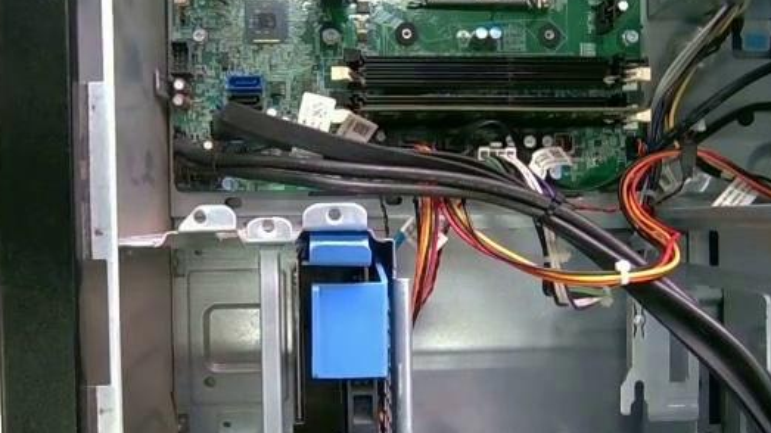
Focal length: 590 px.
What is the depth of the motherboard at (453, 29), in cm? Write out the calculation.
Real span ≈ 24.7 cm
Opposite edges: (170, 29), (642, 29)
Apparent span = 642 − 170 = 472 px
Distance from the camera = focal length × real span / apparent span = 590 × 24.7 / 472 = 30.9 cm
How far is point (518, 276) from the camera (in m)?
0.32
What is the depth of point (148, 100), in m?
0.26
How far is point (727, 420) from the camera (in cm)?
31.4
